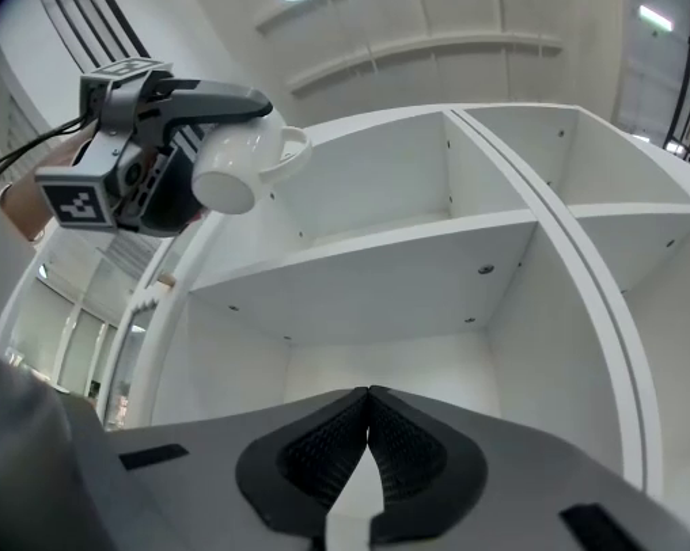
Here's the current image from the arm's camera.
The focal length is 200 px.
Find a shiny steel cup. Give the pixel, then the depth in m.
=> not visible
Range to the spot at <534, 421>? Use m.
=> 0.123 m
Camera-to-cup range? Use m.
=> 0.148 m
